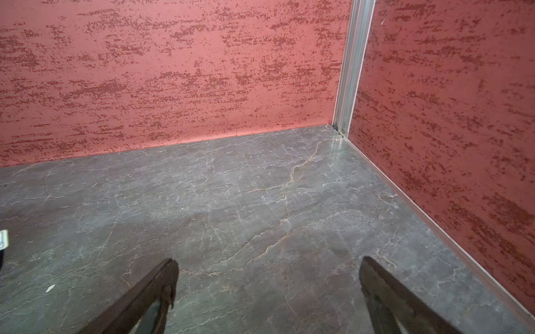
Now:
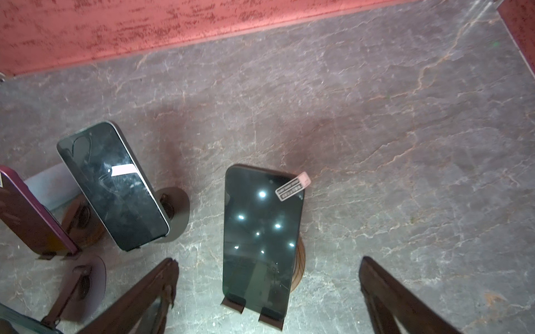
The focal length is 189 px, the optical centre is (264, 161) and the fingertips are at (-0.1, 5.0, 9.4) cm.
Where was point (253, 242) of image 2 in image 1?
out of view
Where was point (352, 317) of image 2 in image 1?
out of view
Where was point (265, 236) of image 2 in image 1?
out of view
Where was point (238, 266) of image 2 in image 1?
out of view
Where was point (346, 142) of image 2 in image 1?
[216, 236]
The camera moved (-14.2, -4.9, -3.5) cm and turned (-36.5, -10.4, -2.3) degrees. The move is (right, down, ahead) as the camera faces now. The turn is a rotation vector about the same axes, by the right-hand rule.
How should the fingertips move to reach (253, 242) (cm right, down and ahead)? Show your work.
Match in image 1: out of view, so can't triangulate
Estimated depth ≈ 17.6 cm
Right of the camera ≈ -1.0 cm
Down from the camera ≈ 7.0 cm
From the fingertips = (right, down, depth) - fingertips = (-1.0, 7.0, 17.6) - (-0.1, 5.0, 9.4) = (-0.9, 2.0, 8.2) cm
Between the fingers? no
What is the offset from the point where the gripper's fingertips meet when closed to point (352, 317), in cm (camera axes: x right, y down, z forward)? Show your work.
Match in image 1: out of view, so can't triangulate
Estimated depth ≈ 22.6 cm
Right of the camera ≈ 10.6 cm
Down from the camera ≈ 17.6 cm
From the fingertips = (right, down, depth) - fingertips = (10.6, 17.6, 22.6) - (-0.1, 5.0, 9.4) = (10.7, 12.6, 13.2) cm
Between the fingers? no
